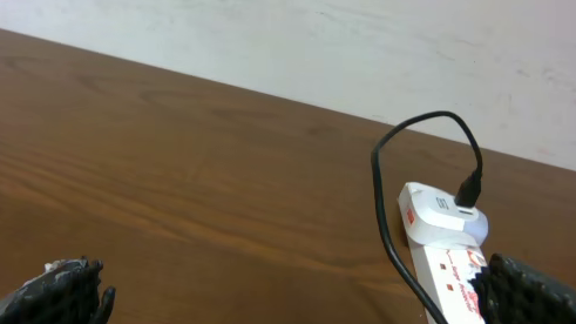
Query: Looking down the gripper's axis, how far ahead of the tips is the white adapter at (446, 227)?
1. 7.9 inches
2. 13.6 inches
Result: 1. 7.9 inches
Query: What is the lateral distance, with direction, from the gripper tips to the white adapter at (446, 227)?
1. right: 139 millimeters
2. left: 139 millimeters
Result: 1. right: 139 millimeters
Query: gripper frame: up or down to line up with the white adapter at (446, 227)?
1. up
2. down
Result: 2. down
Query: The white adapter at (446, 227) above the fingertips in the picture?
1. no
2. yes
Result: 2. yes
